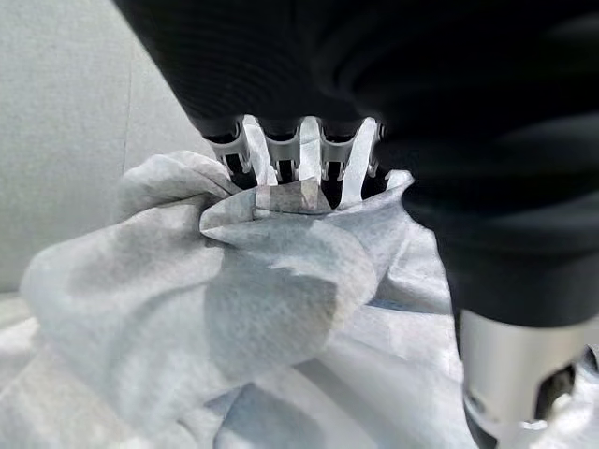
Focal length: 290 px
1. How far from the spot at pixel (107, 14) is the spot at pixel (577, 322) in meters?
0.351m
2. Give the 3D distance separating the spot at pixel (5, 310) and the spot at pixel (88, 70). (in meters)
0.232m
3. Need depth of the spot at pixel (577, 322) from the camera. (in meters)
0.054m
4. Is the spot at pixel (15, 396) set back farther from the camera than the spot at pixel (5, 310)?
no
5. What's the length of the vector from the spot at pixel (512, 358) to the spot at pixel (522, 302) in meters?
0.014m
6. What's the extra depth of the spot at pixel (107, 14) beyond the spot at pixel (512, 358) in meters?
0.182m
